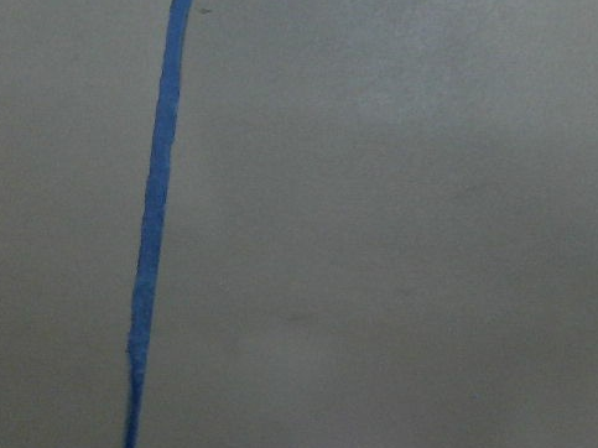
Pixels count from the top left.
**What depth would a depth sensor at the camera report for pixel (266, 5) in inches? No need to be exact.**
about 10 inches

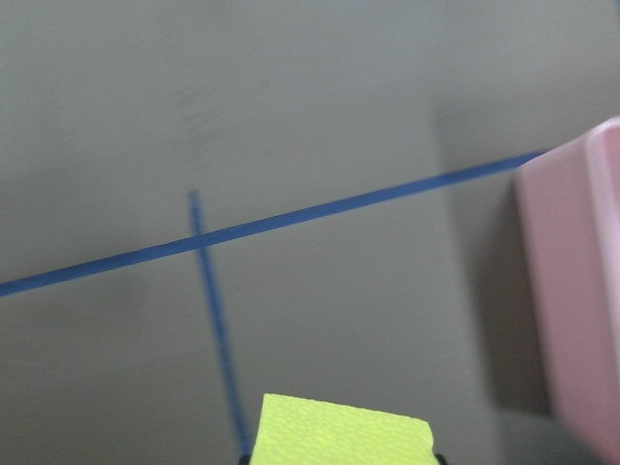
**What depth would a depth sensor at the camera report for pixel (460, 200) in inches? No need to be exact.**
about 15 inches

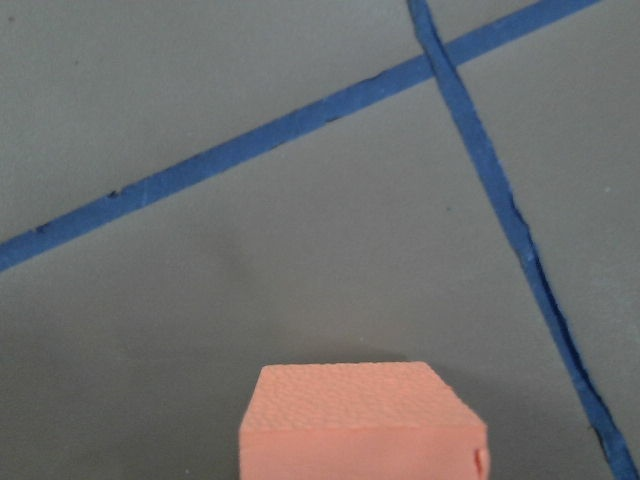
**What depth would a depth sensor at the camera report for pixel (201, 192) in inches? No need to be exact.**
about 7 inches

